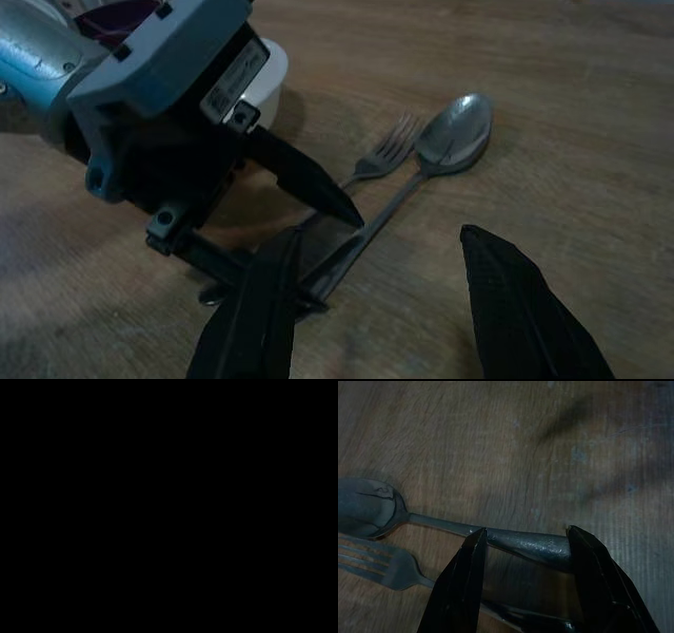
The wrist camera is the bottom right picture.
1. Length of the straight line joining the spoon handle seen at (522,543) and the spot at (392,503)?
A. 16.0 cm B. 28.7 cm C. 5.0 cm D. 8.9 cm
D
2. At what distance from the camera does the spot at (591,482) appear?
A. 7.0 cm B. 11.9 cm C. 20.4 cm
B
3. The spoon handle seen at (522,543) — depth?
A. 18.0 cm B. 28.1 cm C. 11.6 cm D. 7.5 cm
C
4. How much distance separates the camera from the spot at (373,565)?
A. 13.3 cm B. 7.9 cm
A
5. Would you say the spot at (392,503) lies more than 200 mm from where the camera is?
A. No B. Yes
A
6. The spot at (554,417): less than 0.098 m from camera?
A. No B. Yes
A
